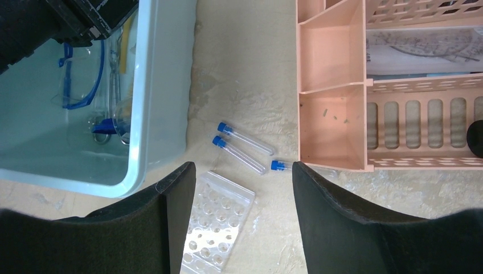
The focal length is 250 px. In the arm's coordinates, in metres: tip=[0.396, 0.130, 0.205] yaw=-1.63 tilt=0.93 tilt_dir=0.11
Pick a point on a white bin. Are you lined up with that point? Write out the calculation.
White bin: pixel (52, 157)
Spot straight below the gripper: (276, 154)
Gap right in the image ≈ -0.262 m
Gap up in the image ≈ -0.002 m
Image right, in the arm's axes = (cos(yaw), sin(yaw)) = (cos(-1.63), sin(-1.63)) = (-0.059, -0.998)
Image up, in the arm's axes = (-sin(yaw), cos(yaw)) = (0.998, -0.059)
Move = gap right × image right + gap up × image up = -0.262 × (-0.059, -0.998) + (-0.002) × (0.998, -0.059) = (0.013, 0.262) m
Goal = tip + move = (0.396, 0.130) + (0.013, 0.262) = (0.409, 0.392) m
Distance to move = √(0.013² + 0.262²) = 0.262 m
Lined up (within 0.02 m)? 0.262 ≥ 0.02, so no
